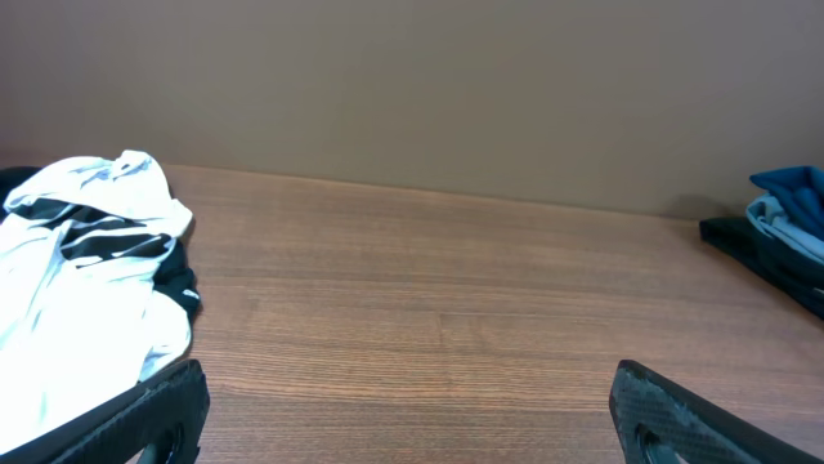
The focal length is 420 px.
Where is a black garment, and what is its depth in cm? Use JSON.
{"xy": [793, 272], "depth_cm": 51.6}
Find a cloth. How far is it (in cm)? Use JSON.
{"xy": [95, 330], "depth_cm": 29.6}
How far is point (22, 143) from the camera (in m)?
0.558
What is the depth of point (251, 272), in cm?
39.6
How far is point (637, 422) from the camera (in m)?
0.085
